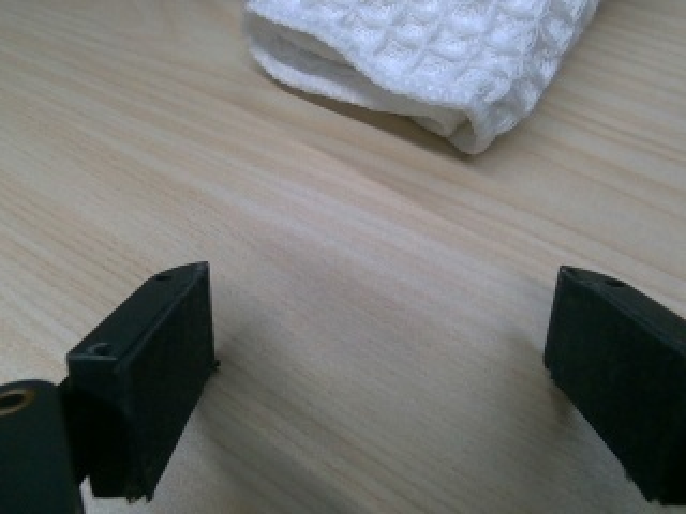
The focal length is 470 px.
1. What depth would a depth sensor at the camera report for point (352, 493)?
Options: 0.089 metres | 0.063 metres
0.089 metres
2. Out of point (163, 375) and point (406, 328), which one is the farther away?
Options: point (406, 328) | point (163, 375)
point (406, 328)
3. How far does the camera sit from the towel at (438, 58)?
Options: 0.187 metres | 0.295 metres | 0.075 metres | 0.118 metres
0.118 metres
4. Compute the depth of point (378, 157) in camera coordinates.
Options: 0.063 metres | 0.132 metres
0.132 metres
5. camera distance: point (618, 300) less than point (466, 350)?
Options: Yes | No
Yes
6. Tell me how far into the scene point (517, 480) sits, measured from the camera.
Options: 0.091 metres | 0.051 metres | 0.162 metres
0.091 metres
